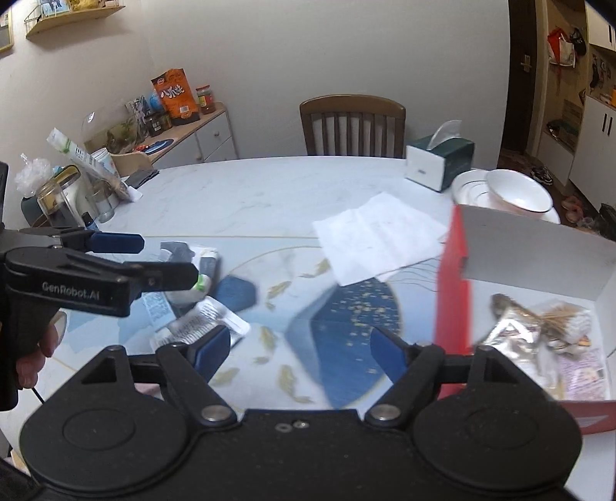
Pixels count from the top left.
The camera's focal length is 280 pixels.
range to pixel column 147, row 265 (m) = 0.153
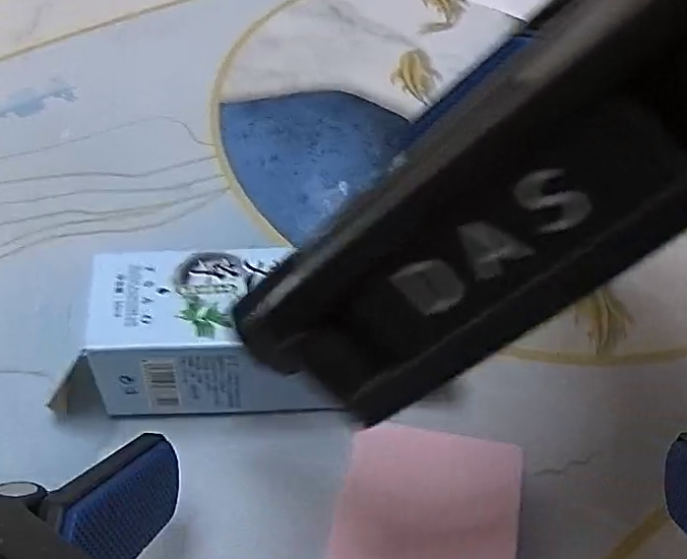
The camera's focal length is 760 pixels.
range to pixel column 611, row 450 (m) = 0.190
